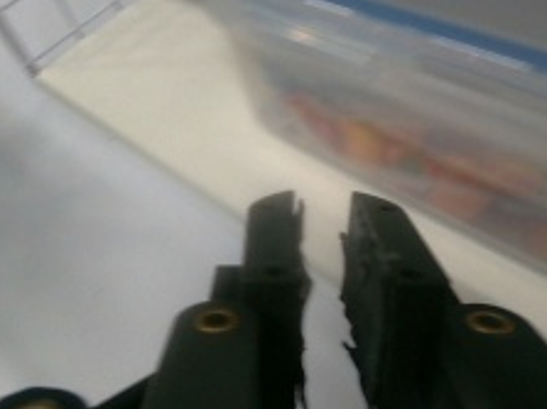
Q1. I want to know how far the spot at 62,292 is from the camera.
A1. 18.5 centimeters.

Q2. Please estimate how far the spot at 13,60 lies from the spot at 528,363.
A2. 28.6 centimeters.

Q3. depth from camera for the spot at 13,60
A3. 27.6 centimeters.

Q4. camera to the spot at 25,358 distance pls
A4. 17.1 centimeters.

Q5. Between the spot at 457,57 and the spot at 25,358, what's the distance?
A5. 15.6 centimeters.

